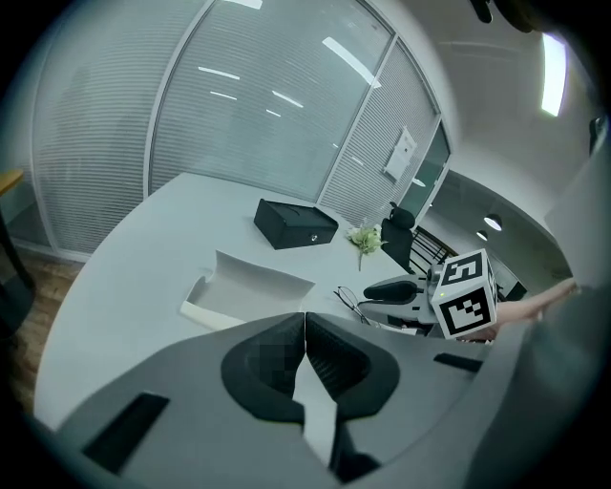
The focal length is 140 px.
What distance is pixel (331, 343) from the camera at?
7.4 cm
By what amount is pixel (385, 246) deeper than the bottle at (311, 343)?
bottle not found
How far back from the lens is the case at (249, 287)?
23.7 cm
How much distance separates the camera from pixel (309, 298)?
27.7 cm
